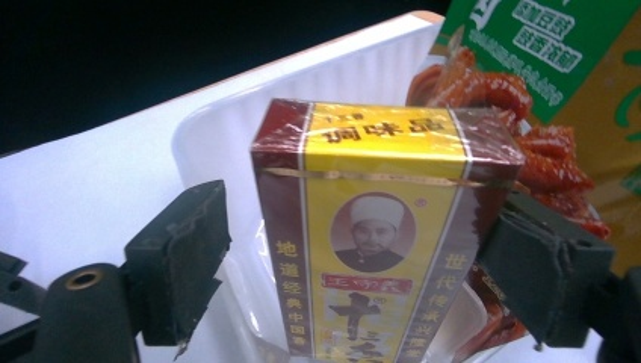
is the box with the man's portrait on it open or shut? shut
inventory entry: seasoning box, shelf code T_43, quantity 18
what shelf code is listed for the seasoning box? the shelf code listed is T_43.
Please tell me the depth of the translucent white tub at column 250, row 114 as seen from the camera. Around 0.173 m.
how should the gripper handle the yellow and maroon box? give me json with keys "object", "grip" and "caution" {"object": "yellow and maroon box", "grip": "hold it by its two opposite sides with gentle, even pressure", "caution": "don't squeeze too hard or the box could get crushed"}
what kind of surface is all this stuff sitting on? a plain white flat surface
